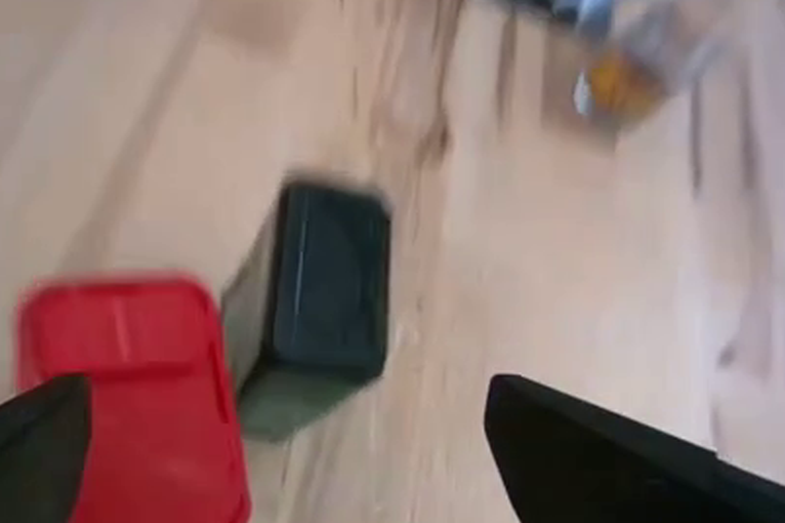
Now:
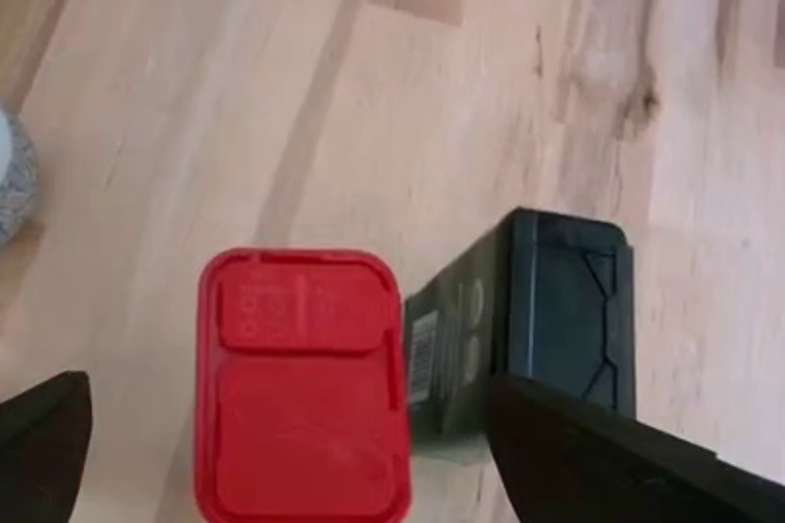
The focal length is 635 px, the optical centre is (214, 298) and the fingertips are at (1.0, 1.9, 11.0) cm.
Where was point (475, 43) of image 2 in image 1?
[300, 81]
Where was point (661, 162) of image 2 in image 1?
[452, 190]
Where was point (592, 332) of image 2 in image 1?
[354, 282]
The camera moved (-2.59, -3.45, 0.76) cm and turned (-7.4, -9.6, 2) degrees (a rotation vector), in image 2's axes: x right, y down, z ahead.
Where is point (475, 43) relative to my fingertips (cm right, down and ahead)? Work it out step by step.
In image 1: (300, 81)
Lens distortion: small
Corrected for the turn = (300, 81) rotated by (7.4, 9.6, -2) degrees = (410, -31)
Parallax in y = -31 - 43 = -74 px
Pixels from centre = -31 - 298 = -329 px
Depth = (focal length × move down - pixels from centre × move ahead) / parallax = (635 × (-3.45) - (-329) × 0.76) / (-74) = (-2190.75 - (-250.04)) / (-74) = -1940.71 / (-74) = 26.2 cm
Right of the camera ≈ 10.9 cm
Down from the camera ≈ -10.6 cm
Offset = (right, down, depth) - fingertips = (10.9, -10.6, 26.2) - (1.0, 1.9, 11.0) = (9.9, -12.5, 15.2) cm
Between the fingers? no
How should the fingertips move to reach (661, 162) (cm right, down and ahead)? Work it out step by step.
In image 1: (452, 190)
Lens distortion: small
Corrected for the turn = (452, 190) rotated by (7.4, 9.6, -2) degrees = (588, 79)
Parallax in y = 79 - 162 = -83 px
Pixels from centre = 79 - 298 = -219 px
Depth = (focal length × move down - pixels from centre × move ahead) / parallax = (635 × (-3.45) - (-219) × 0.76) / (-83) = (-2190.75 - (-166.44)) / (-83) = -2024.31 / (-83) = 24.4 cm
Right of the camera ≈ 17.4 cm
Down from the camera ≈ -5.3 cm
Offset = (right, down, depth) - fingertips = (17.4, -5.3, 24.4) - (1.0, 1.9, 11.0) = (16.4, -7.2, 13.4) cm
Between the fingers? no
